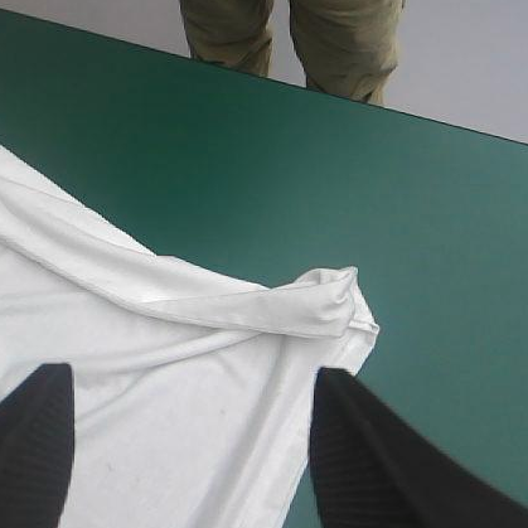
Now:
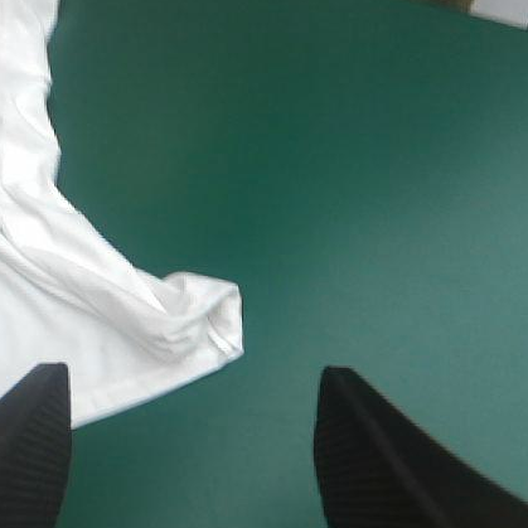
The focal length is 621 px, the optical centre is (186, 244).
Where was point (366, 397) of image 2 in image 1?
on the gripper
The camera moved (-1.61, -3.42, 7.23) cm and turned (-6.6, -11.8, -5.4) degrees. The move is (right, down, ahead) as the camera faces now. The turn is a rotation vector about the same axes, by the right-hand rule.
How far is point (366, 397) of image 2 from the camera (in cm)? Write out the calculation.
In image 1: it moves with the camera, so can't triangulate
Estimated depth ≈ 10.4 cm
